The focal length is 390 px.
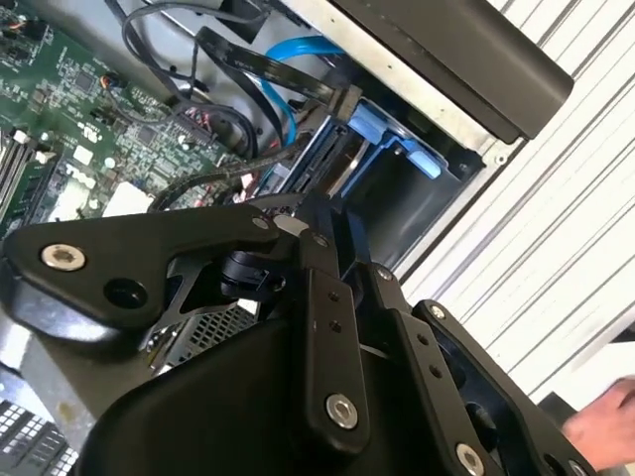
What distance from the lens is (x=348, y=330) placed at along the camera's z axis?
8.5 centimetres

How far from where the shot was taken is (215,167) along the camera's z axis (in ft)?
1.047

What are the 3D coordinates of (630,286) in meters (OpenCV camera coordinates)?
(0.294, 0.047, 0.363)

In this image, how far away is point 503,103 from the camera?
6.20 inches

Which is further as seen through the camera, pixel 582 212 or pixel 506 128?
pixel 582 212

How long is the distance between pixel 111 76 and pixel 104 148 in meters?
0.057

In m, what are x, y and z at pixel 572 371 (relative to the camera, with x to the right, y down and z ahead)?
(0.264, 0.139, 0.399)

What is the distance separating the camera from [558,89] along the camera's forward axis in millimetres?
158

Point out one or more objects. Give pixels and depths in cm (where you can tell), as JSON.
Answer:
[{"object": "light blue wire", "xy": [300, 46]}, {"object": "black plug", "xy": [343, 99], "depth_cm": 14.7}, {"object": "blue carrier", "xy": [381, 134]}]

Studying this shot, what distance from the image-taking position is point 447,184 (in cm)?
19.6

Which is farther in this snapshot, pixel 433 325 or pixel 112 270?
pixel 433 325

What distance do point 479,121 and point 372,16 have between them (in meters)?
0.060

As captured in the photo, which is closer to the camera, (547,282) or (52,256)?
(52,256)

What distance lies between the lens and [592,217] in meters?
0.343

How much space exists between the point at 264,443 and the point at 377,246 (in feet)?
0.595

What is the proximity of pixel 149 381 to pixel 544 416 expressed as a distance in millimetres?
87

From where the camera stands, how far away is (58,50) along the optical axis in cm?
29.4

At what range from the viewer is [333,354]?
7.6 centimetres
